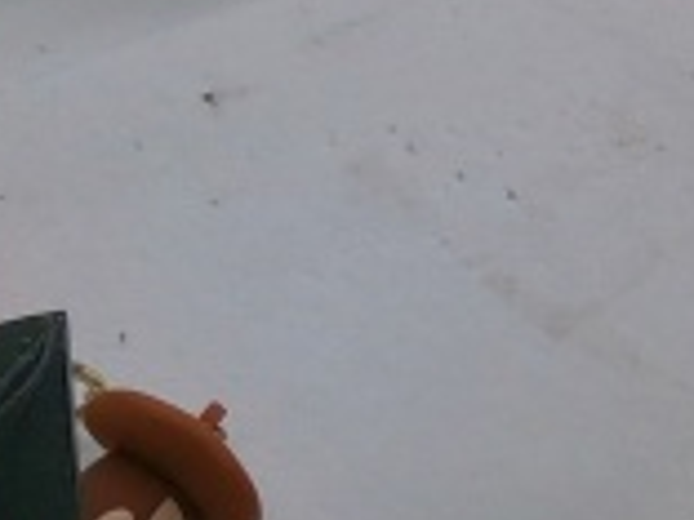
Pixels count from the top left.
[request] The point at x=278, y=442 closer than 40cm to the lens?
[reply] Yes.
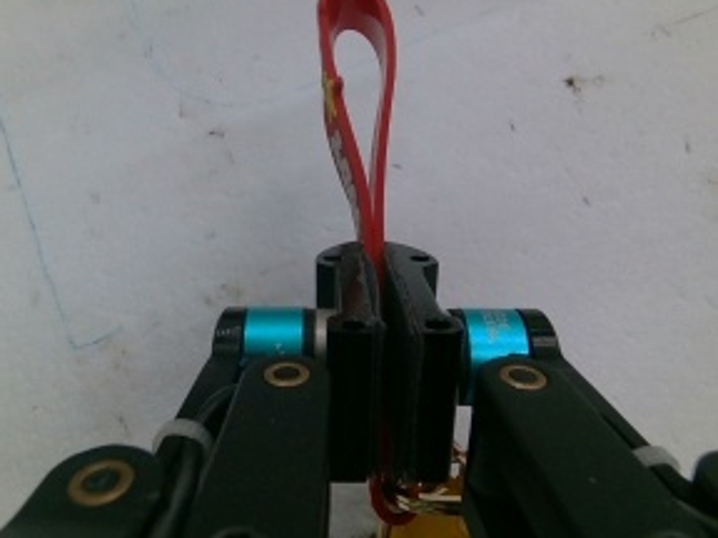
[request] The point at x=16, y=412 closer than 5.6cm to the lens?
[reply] No.
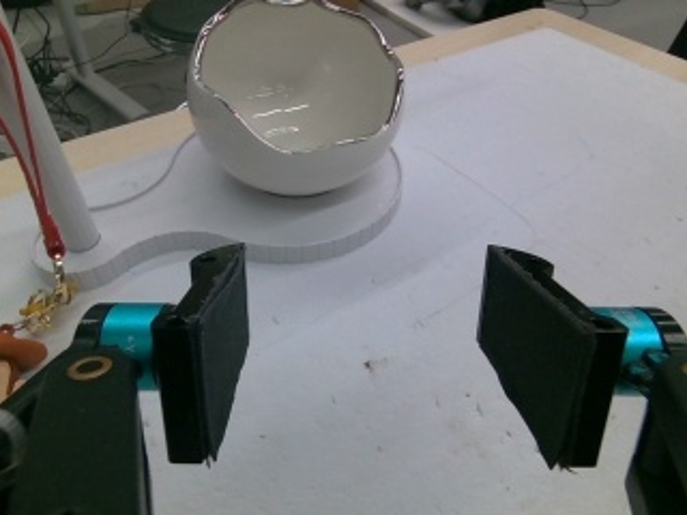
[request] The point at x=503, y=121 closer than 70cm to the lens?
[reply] Yes.
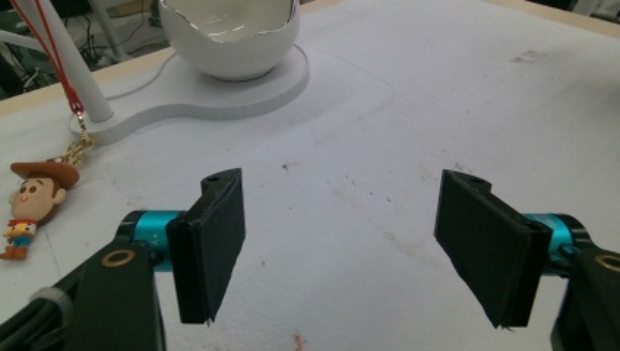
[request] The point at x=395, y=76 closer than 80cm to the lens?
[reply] Yes.
